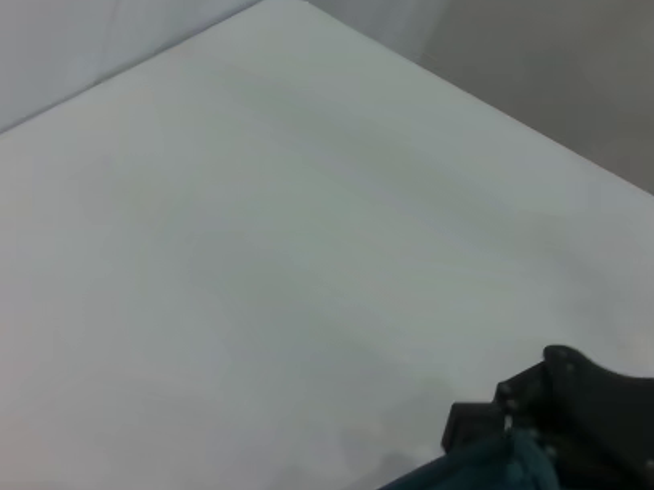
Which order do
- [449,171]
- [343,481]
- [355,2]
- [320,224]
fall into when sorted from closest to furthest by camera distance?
[343,481]
[320,224]
[449,171]
[355,2]

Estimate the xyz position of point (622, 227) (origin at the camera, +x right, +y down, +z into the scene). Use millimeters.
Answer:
(210, -13, 707)

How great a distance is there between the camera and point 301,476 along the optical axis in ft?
1.404

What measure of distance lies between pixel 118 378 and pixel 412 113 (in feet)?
1.194

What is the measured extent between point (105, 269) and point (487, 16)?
4.165ft

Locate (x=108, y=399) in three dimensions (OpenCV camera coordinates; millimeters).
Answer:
(-93, 66, 417)

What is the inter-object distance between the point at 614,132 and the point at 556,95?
11.4cm

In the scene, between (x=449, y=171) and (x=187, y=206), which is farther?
(x=449, y=171)

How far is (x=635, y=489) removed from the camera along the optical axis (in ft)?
1.127

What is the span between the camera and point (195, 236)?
0.520m

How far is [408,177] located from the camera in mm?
649

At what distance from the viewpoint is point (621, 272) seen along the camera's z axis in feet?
2.172

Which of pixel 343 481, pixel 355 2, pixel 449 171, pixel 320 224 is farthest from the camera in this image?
pixel 355 2

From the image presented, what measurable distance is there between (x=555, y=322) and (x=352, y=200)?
0.142 meters

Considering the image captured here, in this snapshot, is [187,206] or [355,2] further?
[355,2]

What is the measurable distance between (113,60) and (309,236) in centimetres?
16.2

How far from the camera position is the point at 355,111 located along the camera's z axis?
68.9 cm

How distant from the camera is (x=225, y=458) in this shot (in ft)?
1.373

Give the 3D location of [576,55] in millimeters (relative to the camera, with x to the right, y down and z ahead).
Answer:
(404, -309, 1608)

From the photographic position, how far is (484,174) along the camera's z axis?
0.691 meters

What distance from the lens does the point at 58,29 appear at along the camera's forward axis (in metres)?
0.508

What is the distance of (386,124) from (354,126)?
3.0 centimetres

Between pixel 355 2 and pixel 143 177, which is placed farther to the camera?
pixel 355 2
